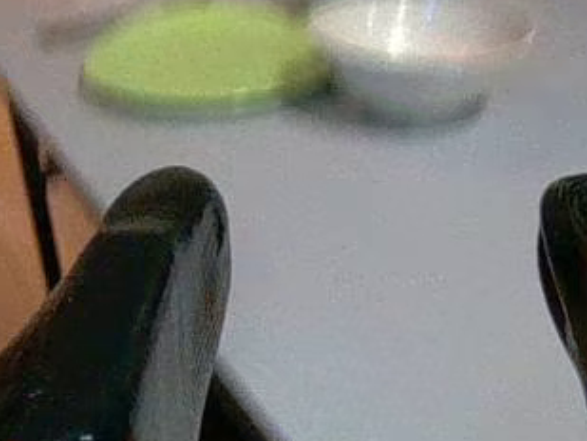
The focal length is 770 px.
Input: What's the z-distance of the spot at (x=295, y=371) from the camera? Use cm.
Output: I'd say 32.7cm.
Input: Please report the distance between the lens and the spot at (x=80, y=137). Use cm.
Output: 51.8cm.
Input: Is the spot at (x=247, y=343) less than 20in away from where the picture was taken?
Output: Yes
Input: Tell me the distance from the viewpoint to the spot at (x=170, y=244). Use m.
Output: Close to 0.075m.
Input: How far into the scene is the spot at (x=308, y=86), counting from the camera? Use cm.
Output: I'd say 55.3cm.
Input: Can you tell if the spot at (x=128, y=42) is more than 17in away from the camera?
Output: Yes
